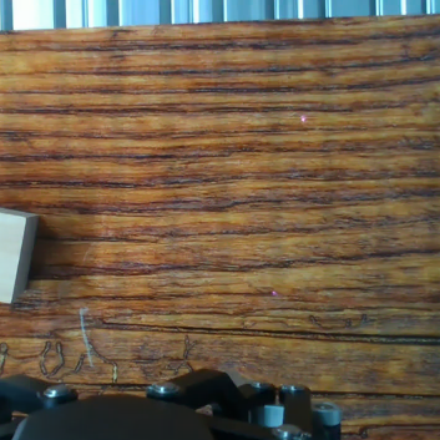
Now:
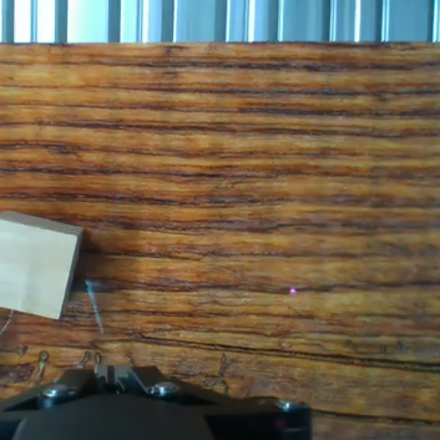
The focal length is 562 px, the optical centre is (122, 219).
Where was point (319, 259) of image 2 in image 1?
[277, 235]
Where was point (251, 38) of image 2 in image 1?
[196, 18]
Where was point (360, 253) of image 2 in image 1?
[318, 227]
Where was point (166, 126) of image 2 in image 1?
[116, 109]
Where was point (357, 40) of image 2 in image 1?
[301, 17]
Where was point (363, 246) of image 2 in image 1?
[320, 220]
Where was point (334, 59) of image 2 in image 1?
[279, 36]
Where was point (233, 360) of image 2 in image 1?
[197, 342]
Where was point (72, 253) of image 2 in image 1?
[22, 235]
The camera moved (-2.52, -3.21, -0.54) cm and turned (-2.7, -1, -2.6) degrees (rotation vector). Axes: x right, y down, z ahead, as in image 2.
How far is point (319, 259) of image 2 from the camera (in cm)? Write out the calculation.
Match in image 1: (277, 235)
Lens distortion: small
With the camera's turn undone = (277, 235) rotated by (2.7, 1, 2.6) degrees = (287, 216)
Disparity in y = 216 - 259 = -43 px
Pixels from centre = 216 - 219 = -3 px
Depth = (focal length * move down - pixels from centre * move ahead) / disparity = (562 * (-3.21) - (-3) * (-0.54)) / (-43) = (-1804.02 - 1.62) / (-43) = -1805.64 / (-43) = 42.0 cm
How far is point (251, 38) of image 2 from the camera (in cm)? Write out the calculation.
Match in image 1: (196, 18)
Lens distortion: small
With the camera's turn undone = (196, 18) rotated by (2.7, 1, 2.6) degrees = (217, -9)
Disparity in y = -9 - 38 = -47 px
Pixels from centre = -9 - 219 = -228 px
Depth = (focal length * move down - pixels from centre * move ahead) / disparity = (562 * (-3.21) - (-228) * (-0.54)) / (-47) = (-1804.02 - 123.12) / (-47) = -1927.14 / (-47) = 41.0 cm
